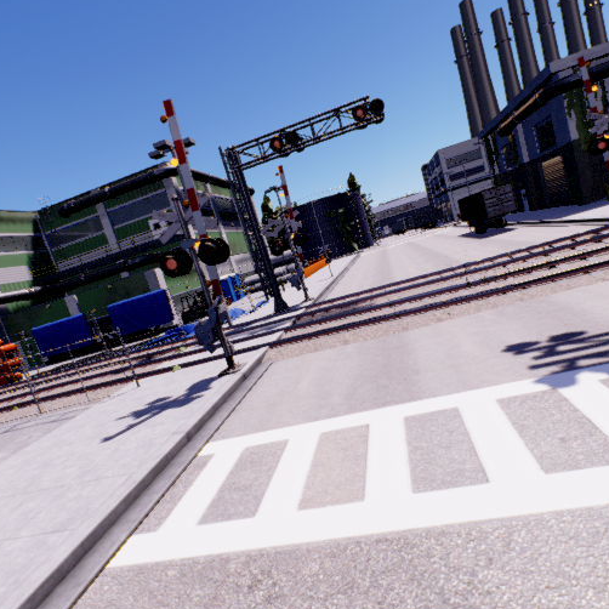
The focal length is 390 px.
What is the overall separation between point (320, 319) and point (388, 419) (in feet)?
28.6

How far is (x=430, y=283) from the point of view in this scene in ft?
52.8

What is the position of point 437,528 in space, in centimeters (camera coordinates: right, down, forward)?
(131, 220, 379)

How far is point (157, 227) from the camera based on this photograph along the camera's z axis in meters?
39.5

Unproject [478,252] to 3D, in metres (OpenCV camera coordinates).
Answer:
(10.29, -3.04, 22.71)

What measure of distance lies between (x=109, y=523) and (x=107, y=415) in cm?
589

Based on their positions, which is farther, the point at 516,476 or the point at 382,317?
the point at 382,317

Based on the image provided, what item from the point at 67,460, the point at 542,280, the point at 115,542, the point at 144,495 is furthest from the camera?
the point at 542,280

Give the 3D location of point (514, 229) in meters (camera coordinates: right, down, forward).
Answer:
(16.15, -5.71, 29.44)

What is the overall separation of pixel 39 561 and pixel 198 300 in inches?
1234

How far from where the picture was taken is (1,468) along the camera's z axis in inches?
350

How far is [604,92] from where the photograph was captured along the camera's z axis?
28.2 metres

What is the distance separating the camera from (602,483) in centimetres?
370

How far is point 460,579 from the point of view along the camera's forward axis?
3.20 m

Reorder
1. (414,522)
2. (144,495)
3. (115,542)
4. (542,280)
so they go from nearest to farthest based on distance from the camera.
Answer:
(414,522), (115,542), (144,495), (542,280)

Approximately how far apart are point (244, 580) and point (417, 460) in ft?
7.97

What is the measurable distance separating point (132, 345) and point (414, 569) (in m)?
27.1

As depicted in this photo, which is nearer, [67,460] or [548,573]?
[548,573]

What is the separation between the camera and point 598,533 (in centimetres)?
321

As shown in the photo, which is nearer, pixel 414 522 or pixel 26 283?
pixel 414 522

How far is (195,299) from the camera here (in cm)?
3385

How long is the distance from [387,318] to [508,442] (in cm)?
756

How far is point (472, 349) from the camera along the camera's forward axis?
8.07 m
